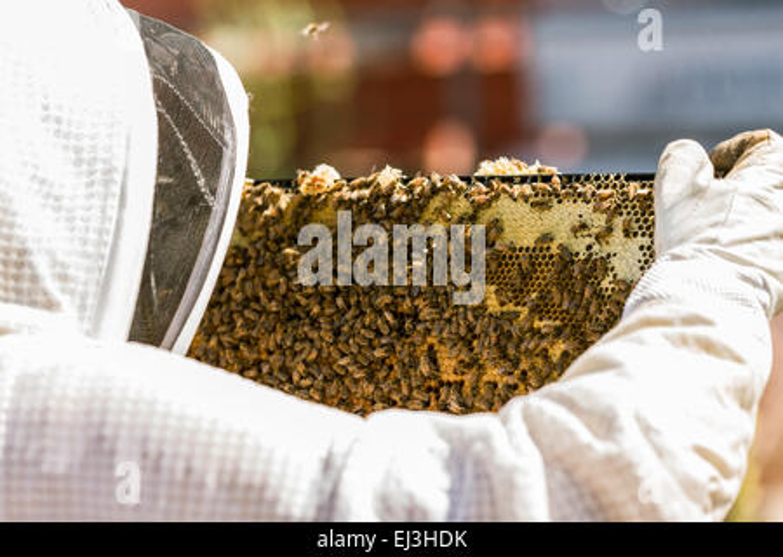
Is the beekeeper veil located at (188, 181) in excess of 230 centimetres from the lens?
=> No.
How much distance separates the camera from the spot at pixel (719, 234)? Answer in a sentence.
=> In camera coordinates, the spot at pixel (719, 234) has a depth of 83.6 centimetres.
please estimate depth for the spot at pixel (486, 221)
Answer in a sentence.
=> The depth of the spot at pixel (486, 221) is 103.9 centimetres.
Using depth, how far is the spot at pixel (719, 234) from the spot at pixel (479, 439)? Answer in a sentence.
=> The segment joining the spot at pixel (719, 234) and the spot at pixel (479, 439) has a length of 23.2 centimetres.
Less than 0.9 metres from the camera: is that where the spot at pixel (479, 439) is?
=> Yes.
